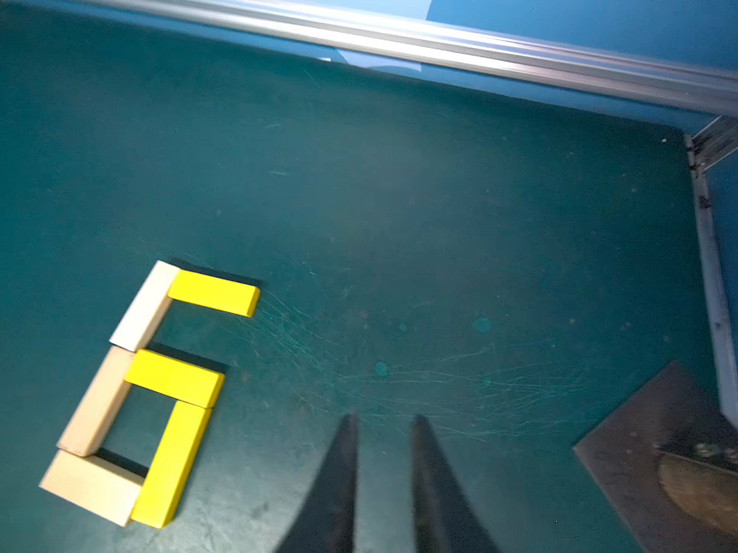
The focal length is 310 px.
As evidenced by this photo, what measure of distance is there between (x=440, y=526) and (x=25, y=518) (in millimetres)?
436

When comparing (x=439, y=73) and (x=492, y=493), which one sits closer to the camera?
(x=492, y=493)

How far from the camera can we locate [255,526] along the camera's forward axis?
0.950ft

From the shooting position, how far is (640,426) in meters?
0.301

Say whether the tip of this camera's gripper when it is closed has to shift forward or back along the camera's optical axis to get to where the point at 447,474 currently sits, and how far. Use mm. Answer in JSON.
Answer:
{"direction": "back", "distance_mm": 21}

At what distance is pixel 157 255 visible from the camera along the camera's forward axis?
0.377 metres

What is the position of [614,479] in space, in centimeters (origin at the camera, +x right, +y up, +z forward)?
(22.8, -17.6, 28.8)

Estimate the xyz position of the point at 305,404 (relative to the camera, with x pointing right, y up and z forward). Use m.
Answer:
(-0.064, -0.120, 0.319)

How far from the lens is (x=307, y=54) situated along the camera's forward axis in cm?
47.3

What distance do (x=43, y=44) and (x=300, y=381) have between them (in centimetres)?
67.3

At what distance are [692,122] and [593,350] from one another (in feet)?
1.130

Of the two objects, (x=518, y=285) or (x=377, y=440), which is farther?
(x=518, y=285)

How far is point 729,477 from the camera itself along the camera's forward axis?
23.1 cm

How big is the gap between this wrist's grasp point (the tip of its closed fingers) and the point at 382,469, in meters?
0.236

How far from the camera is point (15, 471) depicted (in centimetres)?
31.3

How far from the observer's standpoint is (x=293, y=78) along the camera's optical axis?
0.462m

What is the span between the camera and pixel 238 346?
0.340 metres

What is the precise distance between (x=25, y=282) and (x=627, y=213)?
0.727 metres

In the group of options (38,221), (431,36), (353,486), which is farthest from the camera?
(38,221)

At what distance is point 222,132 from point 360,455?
42.0 cm

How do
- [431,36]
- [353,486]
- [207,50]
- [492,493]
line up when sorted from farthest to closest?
[207,50], [431,36], [492,493], [353,486]

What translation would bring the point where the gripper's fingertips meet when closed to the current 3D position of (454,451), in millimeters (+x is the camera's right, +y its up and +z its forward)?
(80, -109, 204)

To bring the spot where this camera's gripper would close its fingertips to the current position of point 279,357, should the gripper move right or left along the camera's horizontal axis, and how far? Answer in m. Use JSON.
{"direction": "left", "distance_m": 0.098}

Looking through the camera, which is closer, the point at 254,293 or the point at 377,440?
the point at 377,440

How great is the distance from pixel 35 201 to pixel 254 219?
291mm

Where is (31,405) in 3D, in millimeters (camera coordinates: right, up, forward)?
(-346, -124, 331)

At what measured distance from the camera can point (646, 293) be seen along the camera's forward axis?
1.124ft
